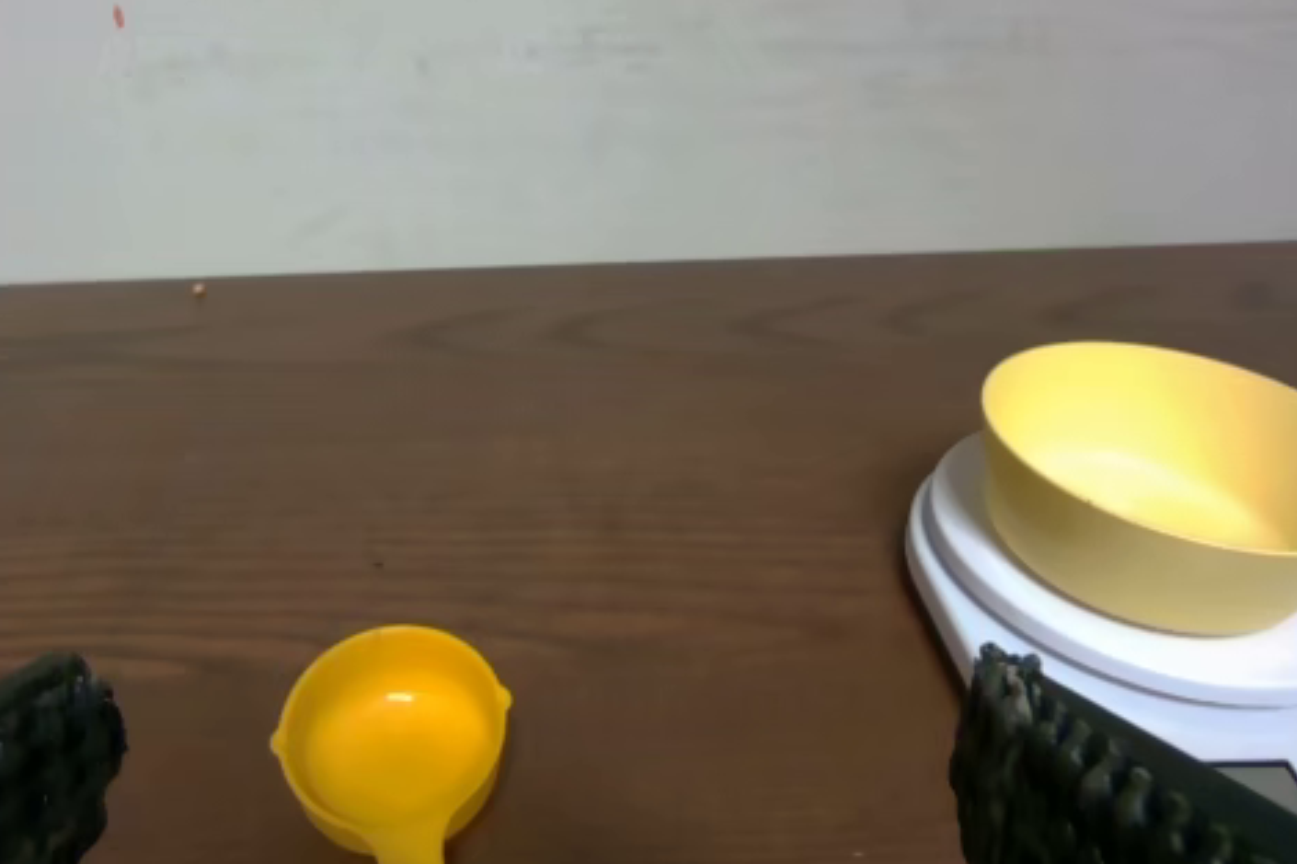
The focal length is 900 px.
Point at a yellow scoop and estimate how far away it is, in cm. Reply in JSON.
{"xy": [393, 716], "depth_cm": 28.3}
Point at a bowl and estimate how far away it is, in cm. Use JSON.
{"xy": [1190, 492], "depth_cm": 32.3}
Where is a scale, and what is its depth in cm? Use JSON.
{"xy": [1284, 702], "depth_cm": 26.5}
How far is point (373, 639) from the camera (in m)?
0.28
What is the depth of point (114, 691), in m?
0.30
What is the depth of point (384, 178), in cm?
56.9
